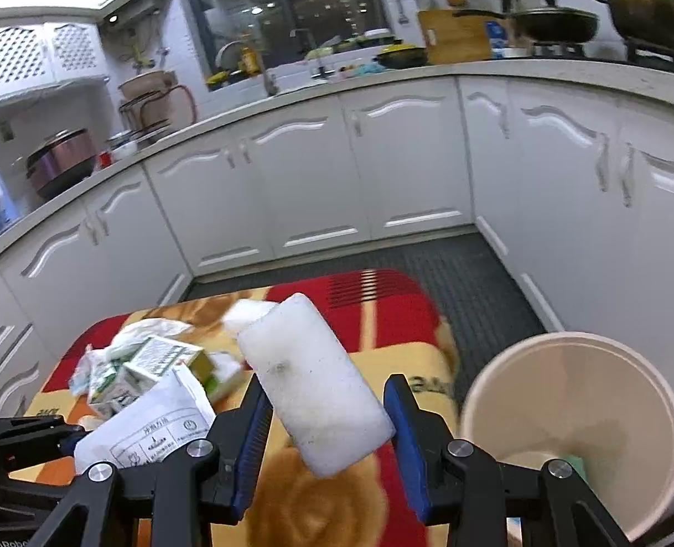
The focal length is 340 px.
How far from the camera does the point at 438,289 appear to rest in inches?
47.32

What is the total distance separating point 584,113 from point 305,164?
3.492 ft

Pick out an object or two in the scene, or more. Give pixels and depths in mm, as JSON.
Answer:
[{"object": "trash bin", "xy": [574, 425], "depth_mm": 370}, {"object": "white foam block", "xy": [320, 392], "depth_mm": 97}]

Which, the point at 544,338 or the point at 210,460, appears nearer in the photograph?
the point at 210,460

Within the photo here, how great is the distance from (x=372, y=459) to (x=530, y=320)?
0.93 metres

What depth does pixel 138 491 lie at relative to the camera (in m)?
0.06

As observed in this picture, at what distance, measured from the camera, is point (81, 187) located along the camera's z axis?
0.91m

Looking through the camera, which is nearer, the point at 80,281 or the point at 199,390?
the point at 199,390

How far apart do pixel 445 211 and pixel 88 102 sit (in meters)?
2.00

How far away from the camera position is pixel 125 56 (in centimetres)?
143.6

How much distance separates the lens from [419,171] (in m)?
1.33

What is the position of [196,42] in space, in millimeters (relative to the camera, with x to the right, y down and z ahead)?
(-776, -1340, 1503)

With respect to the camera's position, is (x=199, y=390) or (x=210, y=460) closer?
(x=210, y=460)

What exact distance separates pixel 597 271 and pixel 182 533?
2.439 ft

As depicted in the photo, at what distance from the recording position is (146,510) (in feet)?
0.18

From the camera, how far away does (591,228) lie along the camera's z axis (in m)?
0.54

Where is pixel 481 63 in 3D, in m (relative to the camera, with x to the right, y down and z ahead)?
(0.427, -0.624, 0.804)

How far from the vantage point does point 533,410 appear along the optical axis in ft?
1.28
